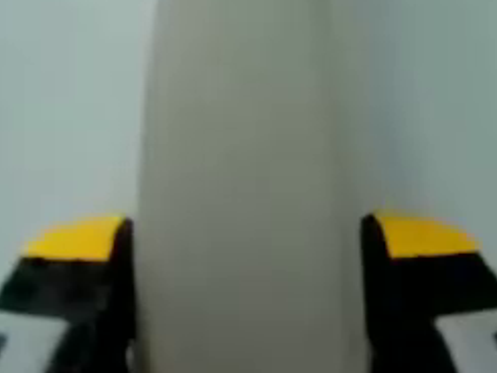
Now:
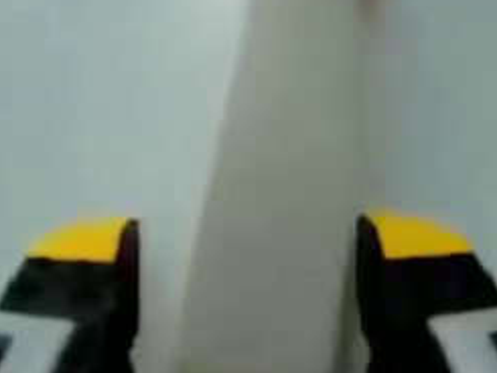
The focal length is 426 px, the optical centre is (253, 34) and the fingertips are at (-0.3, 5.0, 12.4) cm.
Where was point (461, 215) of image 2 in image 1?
[472, 170]
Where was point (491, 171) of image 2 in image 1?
out of view
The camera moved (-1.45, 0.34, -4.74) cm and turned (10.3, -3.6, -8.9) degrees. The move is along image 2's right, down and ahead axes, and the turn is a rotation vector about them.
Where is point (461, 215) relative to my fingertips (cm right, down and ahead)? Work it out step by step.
Same point in image 1: (472, 170)
Lens distortion: noticeable, but triangulation still works here
Corrected for the turn = (472, 170) rotated by (-10.3, 3.6, 8.9) degrees = (495, 307)
Disparity in y = 307 - 215 = 92 px
Pixels from centre = 307 - 34 = 273 px
Depth = (focal length · move down - pixels from centre · move ahead) / disparity = (426 · 0.34 - 273 · (-4.74)) / 92 = (144.84 - (-1294.02)) / 92 = 1438.86 / 92 = 15.6 cm
Right of the camera ≈ 9.0 cm
Down from the camera ≈ 7.8 cm
From the fingertips = (right, down, depth) - fingertips = (9.0, 7.8, 15.6) - (-0.3, 5.0, 12.4) = (9.3, 2.8, 3.2) cm
Would the fingertips close on that exact spot? no
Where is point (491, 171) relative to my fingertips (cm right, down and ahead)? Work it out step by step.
Same point in image 1: out of view, so can't triangulate
Depth by eye ≈ 17.8 cm
Right of the camera ≈ 11.8 cm
Down from the camera ≈ 6.7 cm
From the fingertips = (right, down, depth) - fingertips = (11.8, 6.7, 17.8) - (-0.3, 5.0, 12.4) = (12.1, 1.7, 5.4) cm
Would the fingertips close on that exact spot? no
